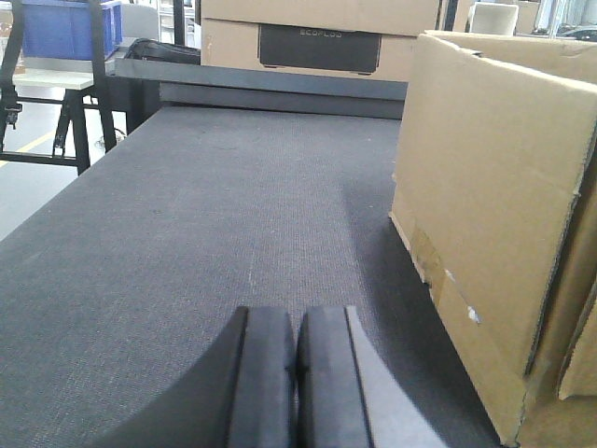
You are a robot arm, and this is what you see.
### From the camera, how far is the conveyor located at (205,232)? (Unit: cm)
approx. 48 cm

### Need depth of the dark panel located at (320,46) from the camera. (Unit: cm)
approx. 99 cm

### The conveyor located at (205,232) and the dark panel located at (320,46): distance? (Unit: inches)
approx. 25 in

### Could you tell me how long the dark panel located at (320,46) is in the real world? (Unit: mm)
approx. 259 mm

